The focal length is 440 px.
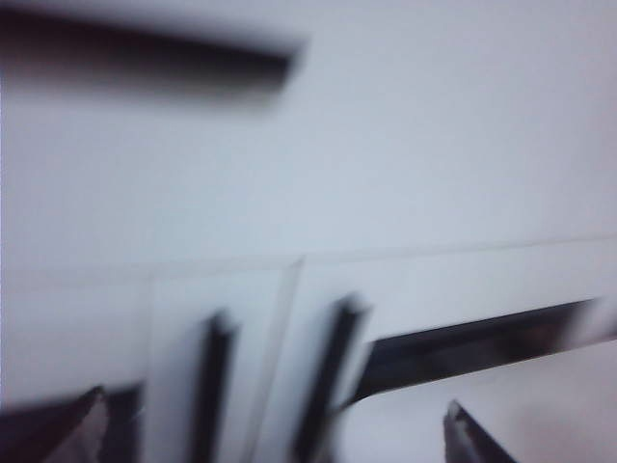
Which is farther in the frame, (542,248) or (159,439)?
(542,248)

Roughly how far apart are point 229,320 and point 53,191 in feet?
0.33

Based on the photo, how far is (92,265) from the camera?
0.17m

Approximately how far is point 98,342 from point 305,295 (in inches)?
3.86

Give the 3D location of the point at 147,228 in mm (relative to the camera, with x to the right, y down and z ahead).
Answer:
(-65, -2, 169)

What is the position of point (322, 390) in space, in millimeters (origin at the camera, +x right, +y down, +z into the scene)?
(4, 98, 272)

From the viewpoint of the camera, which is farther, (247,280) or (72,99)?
(247,280)

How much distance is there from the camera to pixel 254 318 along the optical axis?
0.22 m

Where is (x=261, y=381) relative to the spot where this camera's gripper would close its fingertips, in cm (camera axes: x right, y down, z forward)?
(-2.3, 4.9, 16.1)

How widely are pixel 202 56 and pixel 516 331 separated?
0.34 metres

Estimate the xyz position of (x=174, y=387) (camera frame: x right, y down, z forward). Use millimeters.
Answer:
(-72, 79, 224)

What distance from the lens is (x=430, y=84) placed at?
0.628ft

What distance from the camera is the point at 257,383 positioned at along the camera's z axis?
254mm

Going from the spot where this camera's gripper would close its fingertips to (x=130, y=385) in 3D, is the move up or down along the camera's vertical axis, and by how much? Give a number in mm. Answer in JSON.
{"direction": "down", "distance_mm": 36}

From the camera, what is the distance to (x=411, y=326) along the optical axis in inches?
11.55

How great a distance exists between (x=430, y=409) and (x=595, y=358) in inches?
7.95

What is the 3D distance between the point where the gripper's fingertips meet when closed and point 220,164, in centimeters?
10.1

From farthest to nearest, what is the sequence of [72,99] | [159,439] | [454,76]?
[159,439]
[454,76]
[72,99]

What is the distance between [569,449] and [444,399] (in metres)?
0.09

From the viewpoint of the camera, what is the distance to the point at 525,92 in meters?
0.22

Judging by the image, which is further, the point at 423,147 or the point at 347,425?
the point at 347,425

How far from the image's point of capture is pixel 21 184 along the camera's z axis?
14.2 centimetres

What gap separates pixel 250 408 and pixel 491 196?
19.0 centimetres

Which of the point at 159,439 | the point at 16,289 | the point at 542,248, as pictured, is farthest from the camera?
the point at 542,248

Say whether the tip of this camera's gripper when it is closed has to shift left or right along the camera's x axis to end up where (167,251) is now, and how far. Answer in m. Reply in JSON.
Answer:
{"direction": "left", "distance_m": 0.052}

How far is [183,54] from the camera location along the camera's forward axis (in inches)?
5.57

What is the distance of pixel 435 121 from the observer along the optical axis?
204mm
